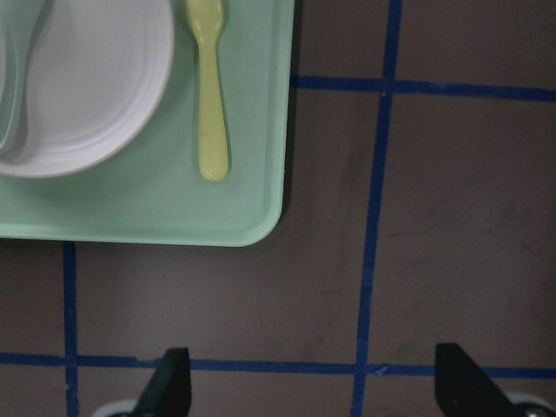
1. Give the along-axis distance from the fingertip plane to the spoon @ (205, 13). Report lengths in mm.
154 mm.
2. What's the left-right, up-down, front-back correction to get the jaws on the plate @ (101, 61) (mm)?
Left by 146 mm; up by 153 mm; forward by 155 mm.
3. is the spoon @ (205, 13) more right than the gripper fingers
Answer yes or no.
No.
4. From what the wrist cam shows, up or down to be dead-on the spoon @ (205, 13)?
Up.
